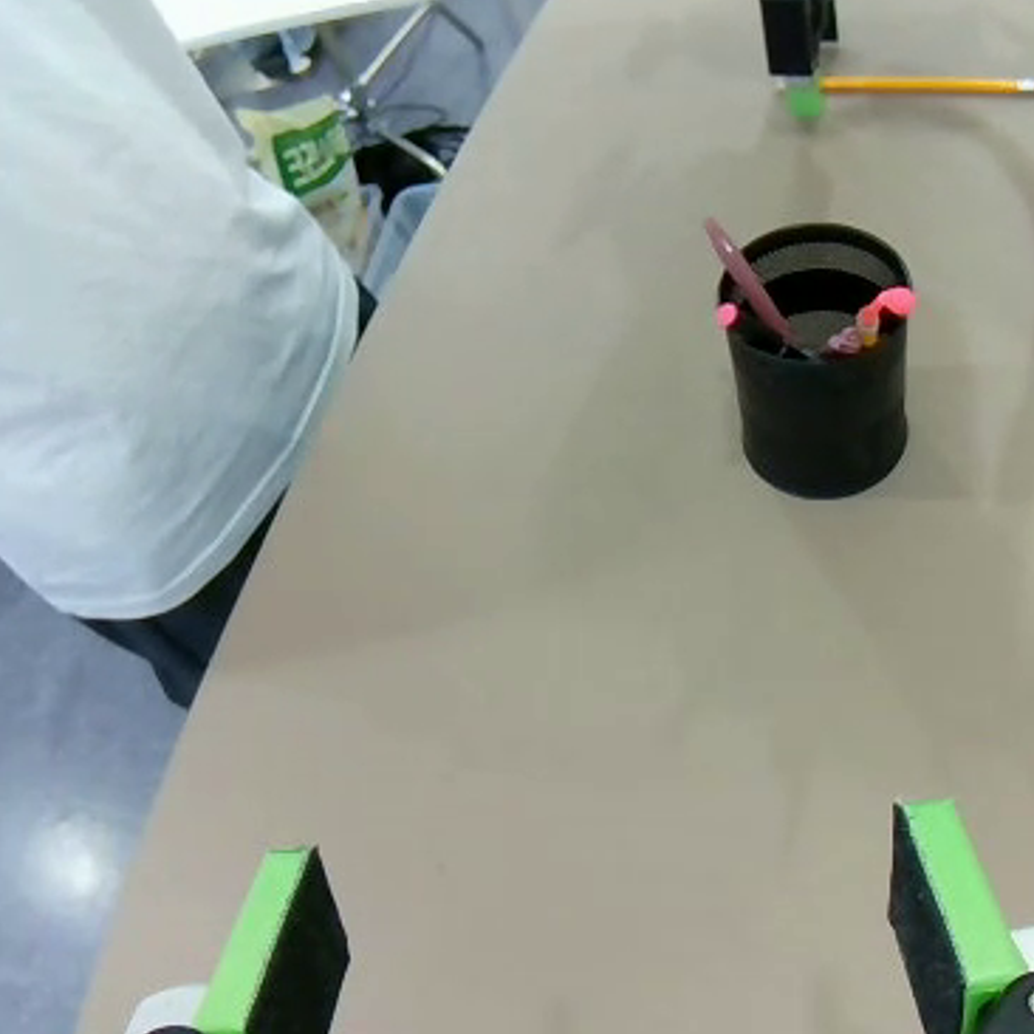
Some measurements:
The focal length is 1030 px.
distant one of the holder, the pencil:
the pencil
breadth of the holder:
3 inches
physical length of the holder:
5 inches
